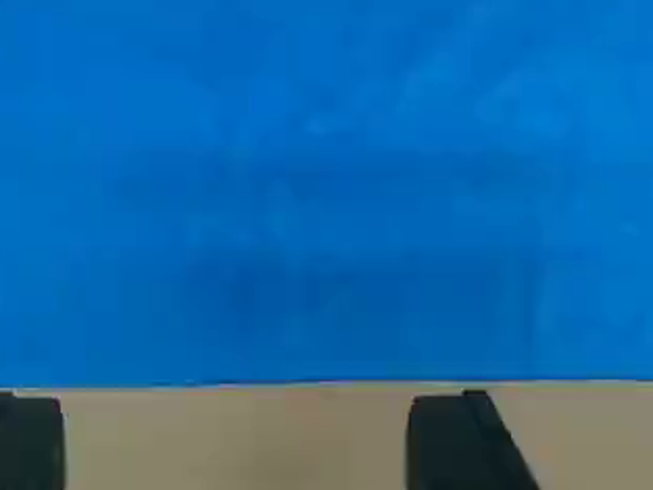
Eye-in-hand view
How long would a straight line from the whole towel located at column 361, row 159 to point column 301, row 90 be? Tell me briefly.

About 6.8 cm apart.

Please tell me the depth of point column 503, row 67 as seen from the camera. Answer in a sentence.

I'd say 57.8 cm.

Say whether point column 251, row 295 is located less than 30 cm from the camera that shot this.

No.

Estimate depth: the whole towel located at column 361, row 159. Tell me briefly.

Looks like 59.4 cm.

